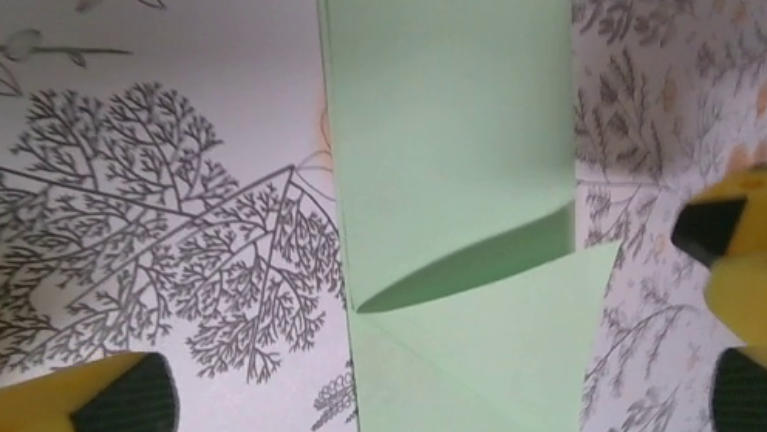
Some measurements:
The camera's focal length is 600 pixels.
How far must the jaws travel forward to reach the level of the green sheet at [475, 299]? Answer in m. 0.08
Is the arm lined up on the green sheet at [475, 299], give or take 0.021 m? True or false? False
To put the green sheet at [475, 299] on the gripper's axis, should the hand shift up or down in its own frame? down
